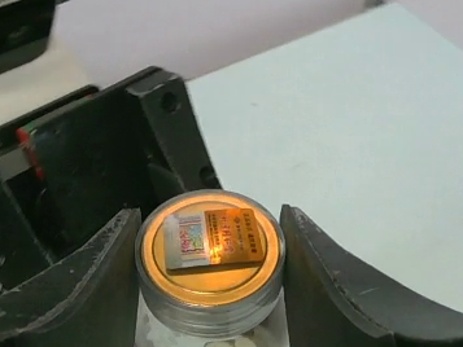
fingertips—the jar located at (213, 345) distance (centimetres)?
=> 3.6 centimeters
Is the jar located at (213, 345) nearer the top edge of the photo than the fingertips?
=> no
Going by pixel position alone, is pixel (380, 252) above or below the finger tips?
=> below
